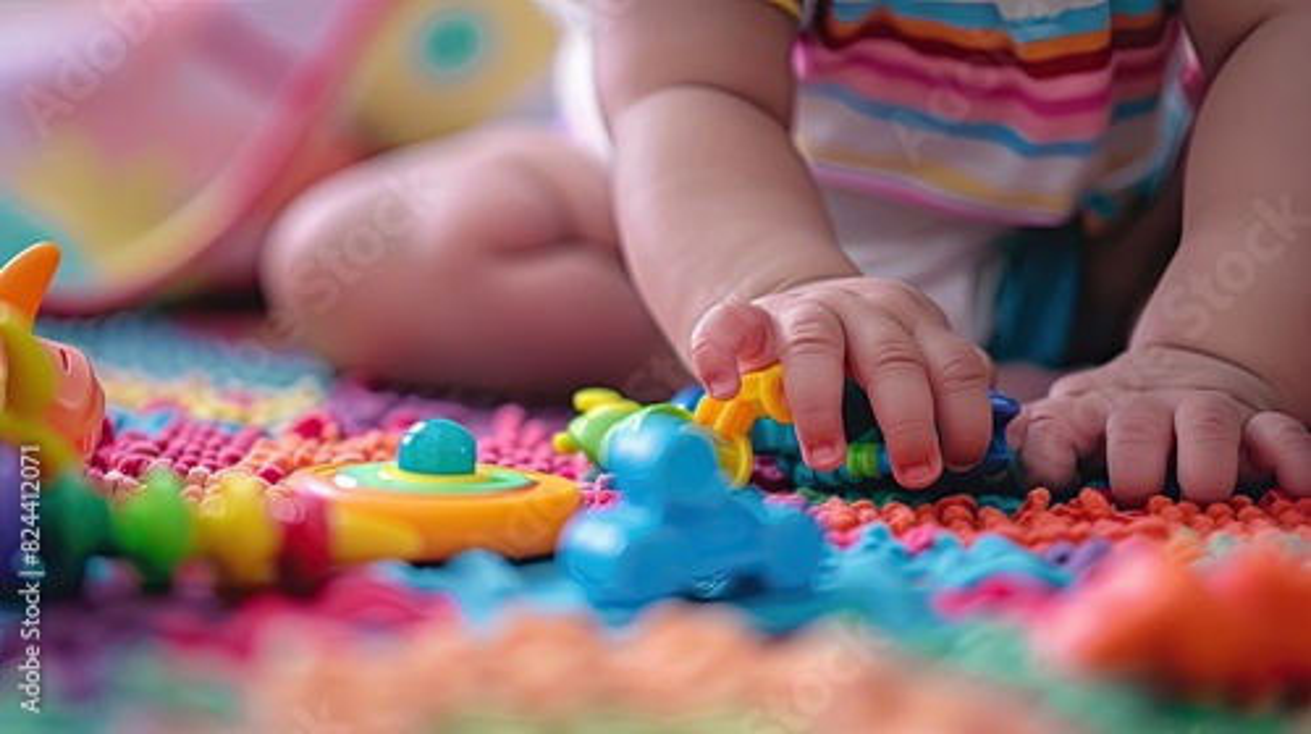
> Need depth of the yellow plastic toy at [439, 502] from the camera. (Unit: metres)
Roughly 0.535m.
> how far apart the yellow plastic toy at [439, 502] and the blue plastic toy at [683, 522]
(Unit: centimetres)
Roughly 6.3cm.
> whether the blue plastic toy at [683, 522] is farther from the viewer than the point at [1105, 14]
Nope.
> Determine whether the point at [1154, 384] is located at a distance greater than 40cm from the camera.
Yep.
